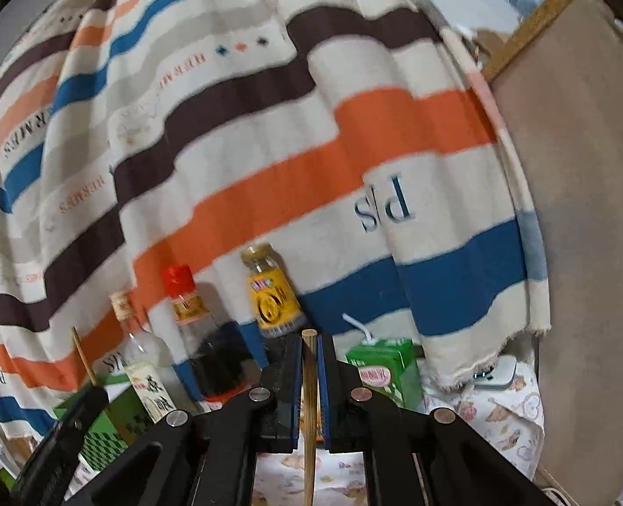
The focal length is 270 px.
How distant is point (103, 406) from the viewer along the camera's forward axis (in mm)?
124

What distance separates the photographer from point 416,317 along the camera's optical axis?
0.688 ft

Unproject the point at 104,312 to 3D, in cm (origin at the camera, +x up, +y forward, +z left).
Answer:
(-8.9, 32.8, 33.1)

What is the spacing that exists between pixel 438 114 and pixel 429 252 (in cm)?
13.7

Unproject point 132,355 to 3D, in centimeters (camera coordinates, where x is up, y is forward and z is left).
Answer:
(-12.8, 27.1, 23.1)

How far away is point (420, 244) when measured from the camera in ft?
0.625

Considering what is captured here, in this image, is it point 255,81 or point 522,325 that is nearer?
point 522,325

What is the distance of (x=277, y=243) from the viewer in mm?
285

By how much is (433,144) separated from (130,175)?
353 mm

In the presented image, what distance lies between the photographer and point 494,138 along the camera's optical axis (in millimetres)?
206

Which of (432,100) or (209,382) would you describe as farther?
(209,382)

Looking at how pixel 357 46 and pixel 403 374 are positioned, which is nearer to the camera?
pixel 357 46

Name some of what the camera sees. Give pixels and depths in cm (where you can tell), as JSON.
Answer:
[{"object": "brown board", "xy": [572, 239]}, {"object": "green box", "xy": [108, 432], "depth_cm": 21.7}]

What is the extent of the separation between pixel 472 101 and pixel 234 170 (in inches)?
10.28

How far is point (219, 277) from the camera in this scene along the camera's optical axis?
0.949ft

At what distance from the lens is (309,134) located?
0.923 ft

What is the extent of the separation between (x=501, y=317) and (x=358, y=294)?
0.159 m

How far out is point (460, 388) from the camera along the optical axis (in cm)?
25.8
